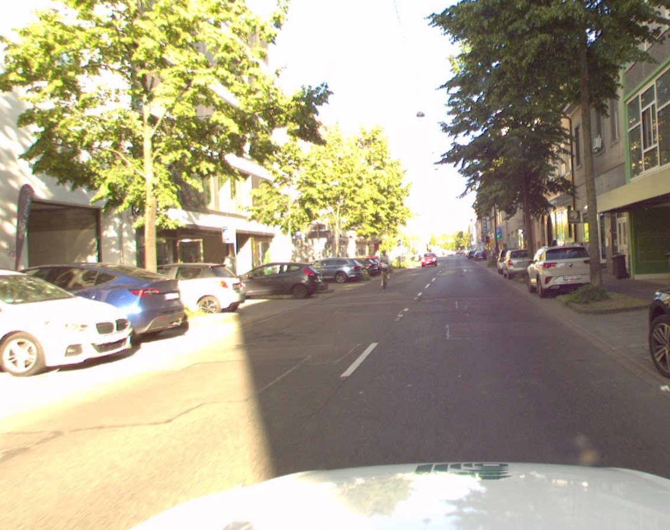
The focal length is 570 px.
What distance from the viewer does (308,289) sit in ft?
76.0

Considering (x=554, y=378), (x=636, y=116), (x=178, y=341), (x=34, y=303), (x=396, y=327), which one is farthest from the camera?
(x=636, y=116)

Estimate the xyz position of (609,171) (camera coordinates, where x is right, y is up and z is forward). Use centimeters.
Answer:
(1162, 390, 2223)

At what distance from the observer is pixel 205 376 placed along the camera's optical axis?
26.3 ft

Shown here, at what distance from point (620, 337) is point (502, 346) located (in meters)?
1.99

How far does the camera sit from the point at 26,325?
943 centimetres

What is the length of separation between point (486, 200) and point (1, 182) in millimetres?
37261

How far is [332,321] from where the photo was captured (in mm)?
13350

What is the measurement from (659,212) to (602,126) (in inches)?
254

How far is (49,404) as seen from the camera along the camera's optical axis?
737 centimetres

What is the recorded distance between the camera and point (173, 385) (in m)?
7.68

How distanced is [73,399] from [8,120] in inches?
532

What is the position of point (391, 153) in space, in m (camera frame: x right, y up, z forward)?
(4.87, 8.94, 46.15)

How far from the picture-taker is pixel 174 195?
50.9 ft

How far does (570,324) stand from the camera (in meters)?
10.5

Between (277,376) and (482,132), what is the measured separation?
1988 cm

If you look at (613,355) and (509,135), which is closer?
(613,355)

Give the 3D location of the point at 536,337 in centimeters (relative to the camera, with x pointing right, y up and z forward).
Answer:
(339, -121, 911)

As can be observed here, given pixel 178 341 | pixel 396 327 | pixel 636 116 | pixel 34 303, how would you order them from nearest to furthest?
pixel 34 303 < pixel 396 327 < pixel 178 341 < pixel 636 116

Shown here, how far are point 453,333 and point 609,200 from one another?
1083cm

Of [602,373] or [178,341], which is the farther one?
[178,341]

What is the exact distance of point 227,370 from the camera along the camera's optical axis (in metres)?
8.33
